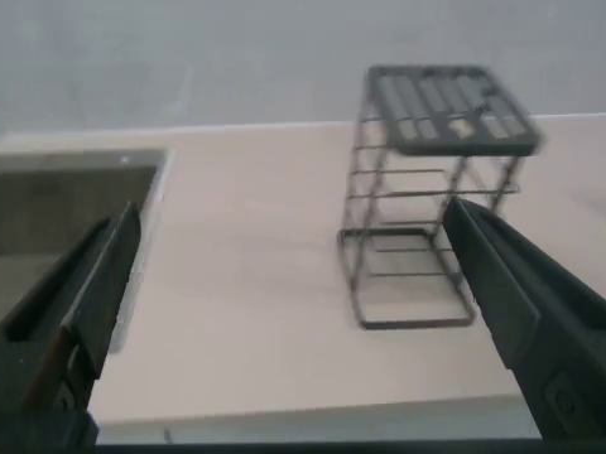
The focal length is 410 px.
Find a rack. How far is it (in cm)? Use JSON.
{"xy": [439, 114], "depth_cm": 33.2}
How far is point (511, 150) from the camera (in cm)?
31.6
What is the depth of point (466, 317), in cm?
44.5
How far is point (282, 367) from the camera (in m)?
0.40
